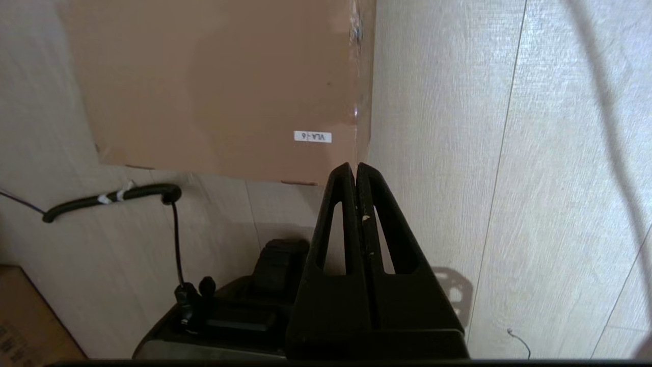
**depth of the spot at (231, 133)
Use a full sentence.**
The range from the camera to the spot at (231, 133) is 37.8cm.

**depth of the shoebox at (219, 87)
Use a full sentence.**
The range from the camera to the shoebox at (219, 87) is 35.6cm.

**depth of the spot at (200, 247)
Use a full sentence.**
The range from the camera to the spot at (200, 247) is 69.7cm.

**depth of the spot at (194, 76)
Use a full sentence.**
The range from the camera to the spot at (194, 76) is 35.8cm.

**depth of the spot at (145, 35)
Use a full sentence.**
The range from the camera to the spot at (145, 35) is 35.2cm.

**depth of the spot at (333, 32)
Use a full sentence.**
The range from the camera to the spot at (333, 32) is 30.5cm.

